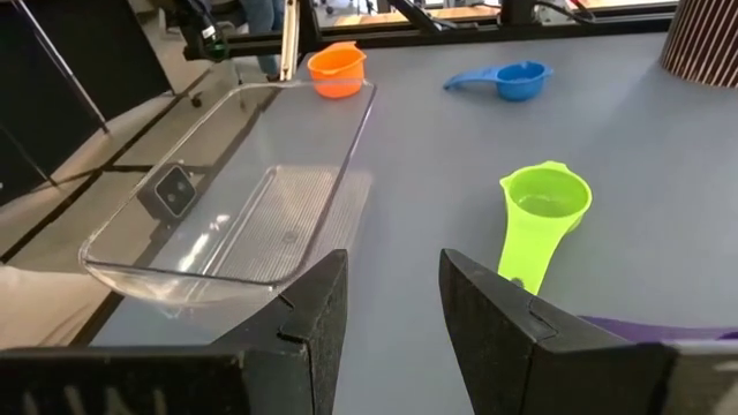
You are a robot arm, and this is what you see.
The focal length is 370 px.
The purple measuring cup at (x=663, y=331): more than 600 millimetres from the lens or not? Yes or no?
no
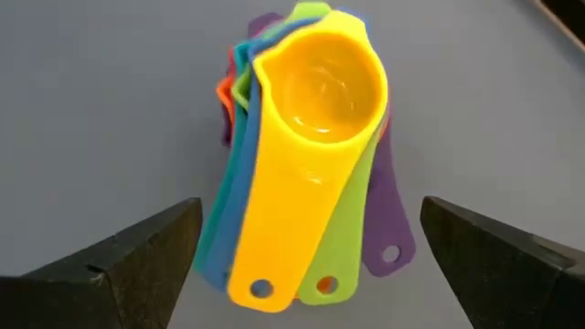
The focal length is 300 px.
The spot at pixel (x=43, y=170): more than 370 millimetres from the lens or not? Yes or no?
no
